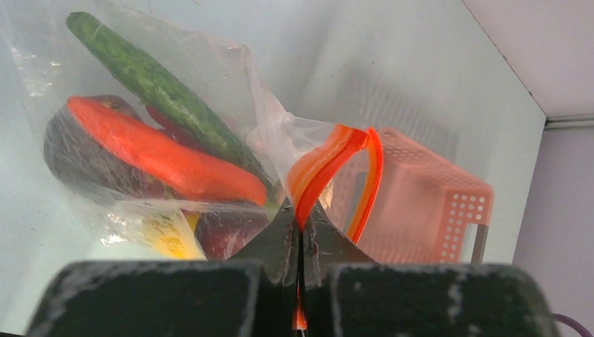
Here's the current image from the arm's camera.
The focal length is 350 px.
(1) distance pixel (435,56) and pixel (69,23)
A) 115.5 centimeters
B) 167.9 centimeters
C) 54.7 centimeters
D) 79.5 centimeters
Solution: C
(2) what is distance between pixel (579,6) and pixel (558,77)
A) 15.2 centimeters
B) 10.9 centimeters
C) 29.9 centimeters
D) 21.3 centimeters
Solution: D
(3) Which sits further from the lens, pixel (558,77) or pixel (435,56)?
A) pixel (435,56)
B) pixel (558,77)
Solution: B
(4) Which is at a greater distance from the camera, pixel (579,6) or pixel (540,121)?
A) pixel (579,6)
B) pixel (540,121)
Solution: B
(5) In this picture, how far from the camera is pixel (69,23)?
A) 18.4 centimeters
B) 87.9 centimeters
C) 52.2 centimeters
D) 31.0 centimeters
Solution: D
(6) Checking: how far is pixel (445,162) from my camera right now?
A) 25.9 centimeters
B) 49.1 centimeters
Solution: B
